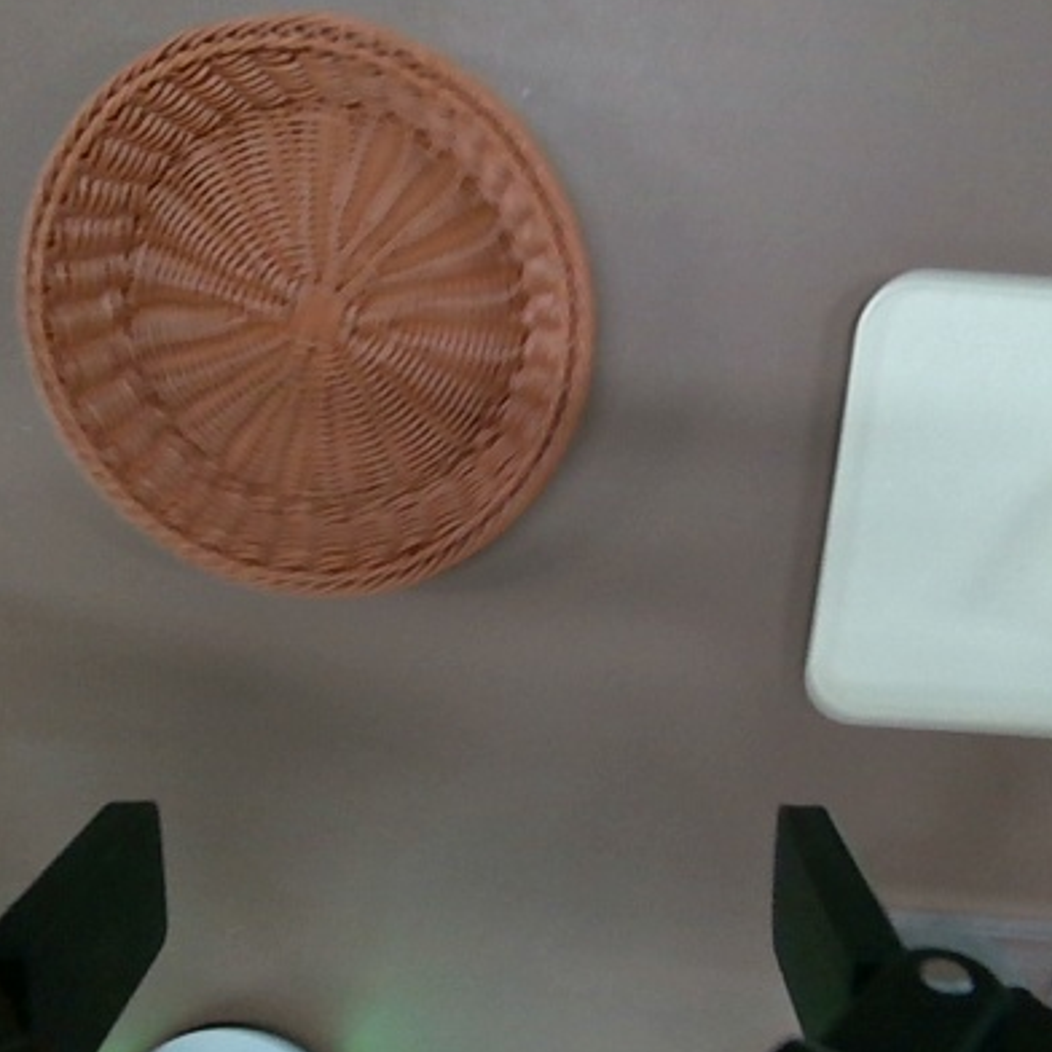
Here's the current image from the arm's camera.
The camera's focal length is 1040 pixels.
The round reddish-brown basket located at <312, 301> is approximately 29.1 centimeters in width.
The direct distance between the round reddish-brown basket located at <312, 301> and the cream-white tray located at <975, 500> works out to 38.8 centimeters.
